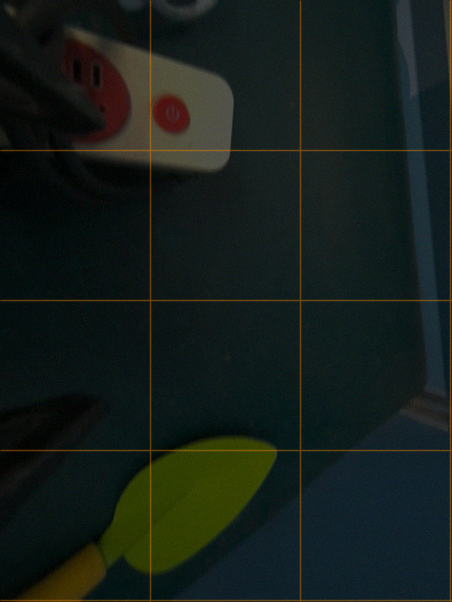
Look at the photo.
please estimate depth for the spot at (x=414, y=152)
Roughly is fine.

approximately 33cm

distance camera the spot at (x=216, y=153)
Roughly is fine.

approximately 14cm

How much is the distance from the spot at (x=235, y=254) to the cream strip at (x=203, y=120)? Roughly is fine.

approximately 11cm

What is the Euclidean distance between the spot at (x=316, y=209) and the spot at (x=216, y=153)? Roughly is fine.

approximately 15cm

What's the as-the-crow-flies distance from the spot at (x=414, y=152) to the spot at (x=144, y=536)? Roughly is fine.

approximately 44cm

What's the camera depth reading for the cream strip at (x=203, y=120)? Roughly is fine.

approximately 13cm

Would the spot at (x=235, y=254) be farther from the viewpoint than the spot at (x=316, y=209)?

no

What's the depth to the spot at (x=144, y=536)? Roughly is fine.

approximately 21cm

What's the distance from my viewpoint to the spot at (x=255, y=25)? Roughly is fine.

approximately 21cm

